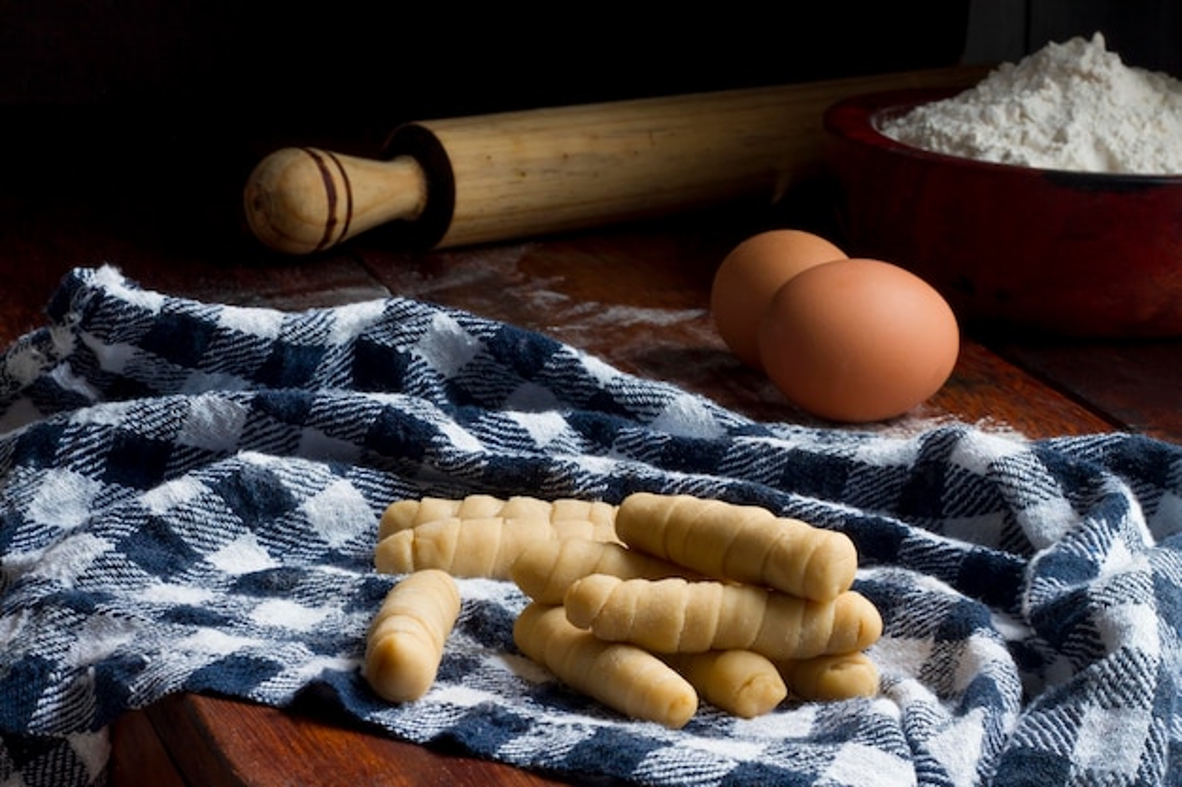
**Question:** Before I do anything, I need to know how wide the brown egg at (858, 340) is. Roughly is fine.
**Answer:** 49 millimeters

**Question:** How wide must the gripper open to fit around the wooden rolling pin handle at (329, 197)? Roughly is fine.
**Answer:** 33 millimeters

**Question:** How far apart, point to point, are the rolling pin at (556, 163) and the brown egg at (858, 340)? Roughly is fine.
**Answer:** 229 millimeters

**Question:** Work out how far the wooden rolling pin handle at (329, 197) is from the camera's viewpoint. Roughly is fine.
**Answer:** 938 millimeters

